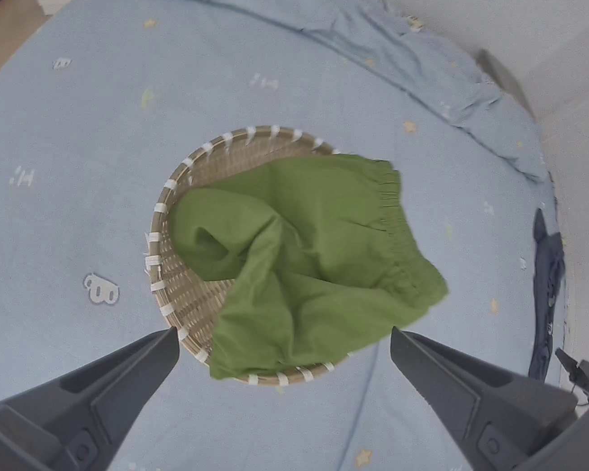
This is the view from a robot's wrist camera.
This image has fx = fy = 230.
lens-to-point at (313, 225) distance = 23.9 cm
camera depth of the point at (84, 160) = 25.1 cm
closest to lens, the point at (217, 95) or the point at (140, 140) = The point at (140, 140)
depth at the point at (117, 97) = 28.1 cm
viewer distance to the point at (426, 113) = 49.9 cm
depth of the point at (399, 109) = 46.3 cm
distance the point at (313, 225) to the point at (117, 97) = 37.6 cm
